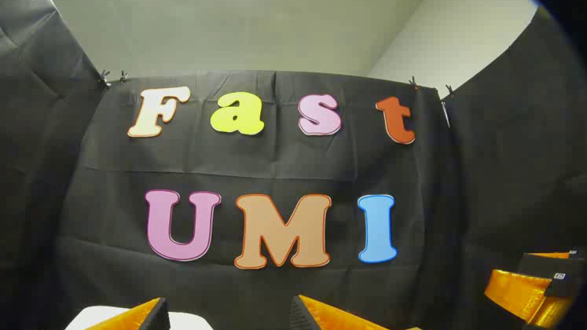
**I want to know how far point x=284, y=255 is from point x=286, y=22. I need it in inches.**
about 83.1 in

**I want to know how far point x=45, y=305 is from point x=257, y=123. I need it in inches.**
about 51.0 in

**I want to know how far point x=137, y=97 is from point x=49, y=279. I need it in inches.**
about 40.6 in

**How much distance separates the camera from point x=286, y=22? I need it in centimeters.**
about 189.5 cm

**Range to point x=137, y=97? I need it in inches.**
about 38.4 in

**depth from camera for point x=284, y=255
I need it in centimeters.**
about 73.6 cm

